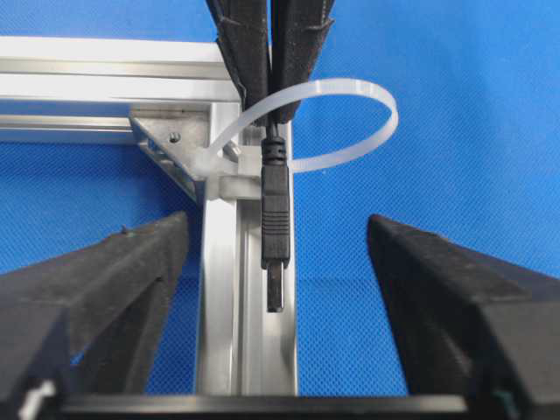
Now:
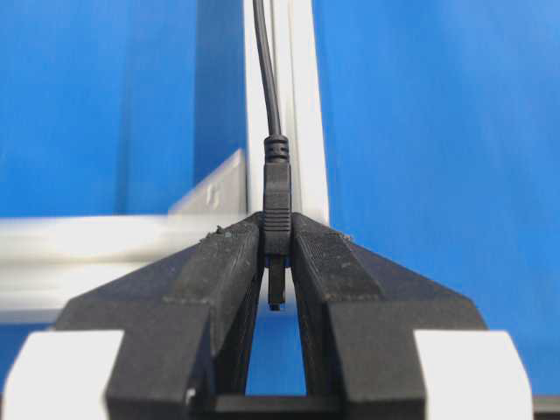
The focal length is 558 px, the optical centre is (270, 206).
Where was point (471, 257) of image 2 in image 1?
out of view
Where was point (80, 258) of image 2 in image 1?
out of view
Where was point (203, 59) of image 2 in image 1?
out of view
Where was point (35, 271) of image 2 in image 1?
out of view
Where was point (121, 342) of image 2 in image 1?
out of view
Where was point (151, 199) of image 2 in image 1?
out of view
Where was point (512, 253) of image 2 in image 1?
out of view
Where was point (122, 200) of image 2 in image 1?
out of view
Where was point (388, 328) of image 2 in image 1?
on the gripper
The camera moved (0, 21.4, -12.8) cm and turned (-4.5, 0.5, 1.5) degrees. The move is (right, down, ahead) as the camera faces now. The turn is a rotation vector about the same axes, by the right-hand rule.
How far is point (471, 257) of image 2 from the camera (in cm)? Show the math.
Match in image 1: out of view, so can't triangulate
Estimated depth ≈ 23.3 cm
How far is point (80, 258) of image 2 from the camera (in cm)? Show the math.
Match in image 1: out of view, so can't triangulate
Estimated depth ≈ 19.5 cm
